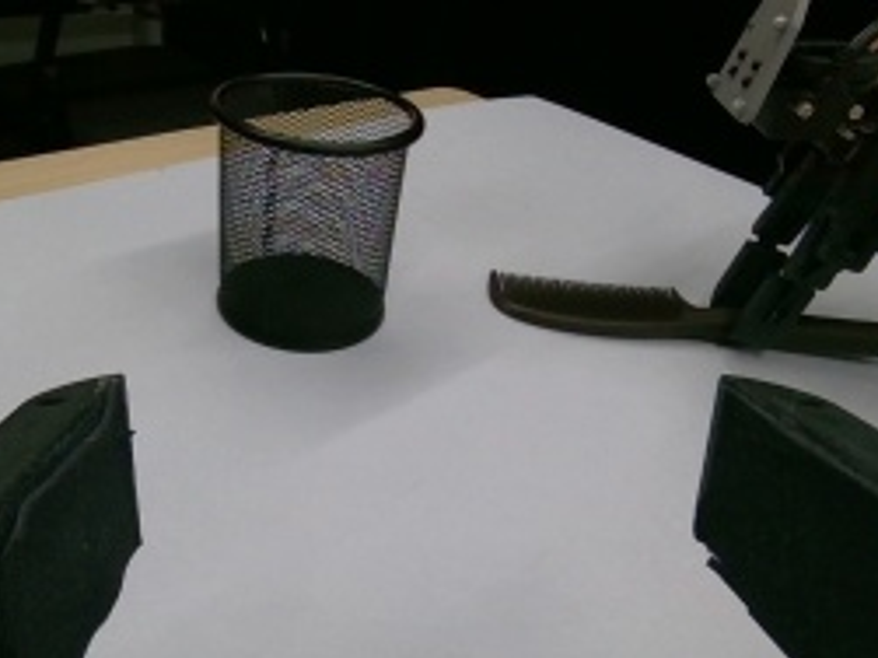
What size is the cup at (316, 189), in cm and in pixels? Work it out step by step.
Physical size ~ 12.8 cm
Opposite edges: (316, 75), (316, 351)
Size in pixels = 351 - 75 = 276 px
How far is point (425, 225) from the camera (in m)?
0.471
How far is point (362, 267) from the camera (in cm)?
33.6
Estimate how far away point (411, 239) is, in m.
0.453
